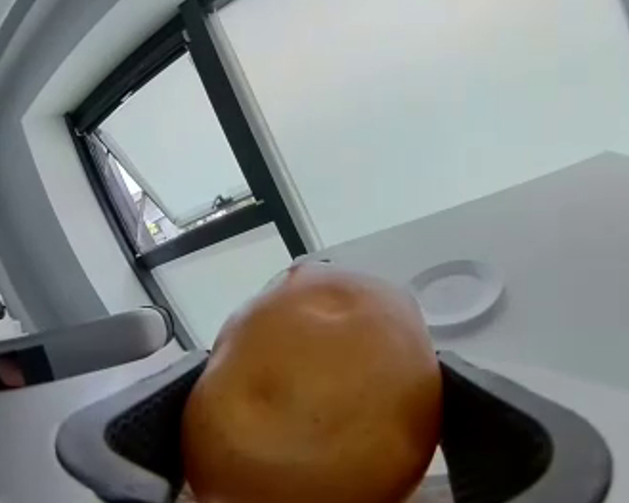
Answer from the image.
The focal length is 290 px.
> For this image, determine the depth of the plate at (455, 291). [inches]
Roughly 15.2 in
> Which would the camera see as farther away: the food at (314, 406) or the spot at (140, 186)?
The spot at (140, 186)
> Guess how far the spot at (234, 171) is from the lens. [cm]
Roughly 129.3 cm
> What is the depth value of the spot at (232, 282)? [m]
Roughly 1.368 m
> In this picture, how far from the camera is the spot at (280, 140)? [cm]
Roughly 104.2 cm
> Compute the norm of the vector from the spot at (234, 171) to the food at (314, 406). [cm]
Roughly 134.4 cm
